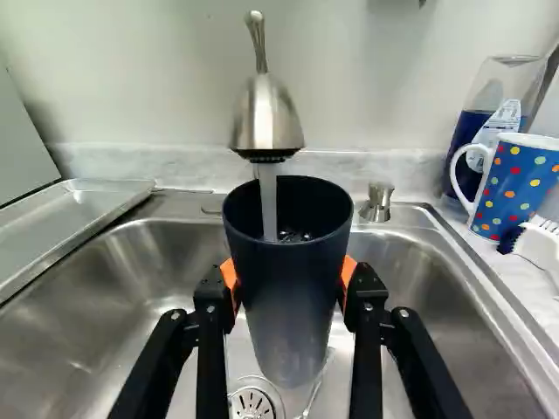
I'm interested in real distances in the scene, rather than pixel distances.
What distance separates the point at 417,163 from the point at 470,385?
1.118 feet

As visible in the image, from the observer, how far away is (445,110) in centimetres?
36.2

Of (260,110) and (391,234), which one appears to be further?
(391,234)

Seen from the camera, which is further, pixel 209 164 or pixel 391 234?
pixel 209 164

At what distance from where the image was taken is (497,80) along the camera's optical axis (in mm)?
316

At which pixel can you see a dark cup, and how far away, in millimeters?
[293,297], 101 millimeters

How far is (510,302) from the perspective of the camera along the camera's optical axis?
220mm

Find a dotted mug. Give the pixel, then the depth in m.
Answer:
(514, 188), 0.269 m

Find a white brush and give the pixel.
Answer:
(538, 244)

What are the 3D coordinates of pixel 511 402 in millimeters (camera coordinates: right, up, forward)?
(190, -157, 163)

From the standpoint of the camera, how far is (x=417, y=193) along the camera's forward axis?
0.42 m

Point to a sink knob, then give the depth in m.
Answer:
(377,202), 0.346 m

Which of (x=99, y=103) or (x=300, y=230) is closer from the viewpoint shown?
(x=300, y=230)

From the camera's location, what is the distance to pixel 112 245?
34.0cm

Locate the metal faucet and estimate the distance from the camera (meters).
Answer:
[266,118], 0.125 meters

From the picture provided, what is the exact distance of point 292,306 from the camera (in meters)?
0.10

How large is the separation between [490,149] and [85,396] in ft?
2.05

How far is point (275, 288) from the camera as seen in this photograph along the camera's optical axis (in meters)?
0.10

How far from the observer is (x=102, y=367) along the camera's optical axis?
297mm

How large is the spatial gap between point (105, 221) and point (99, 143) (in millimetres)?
245

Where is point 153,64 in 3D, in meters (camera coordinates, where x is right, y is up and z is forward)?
(-0.245, 0.281, 0.377)

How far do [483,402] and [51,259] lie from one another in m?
0.51

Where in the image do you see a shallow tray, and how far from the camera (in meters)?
(65, 227), 0.362 meters
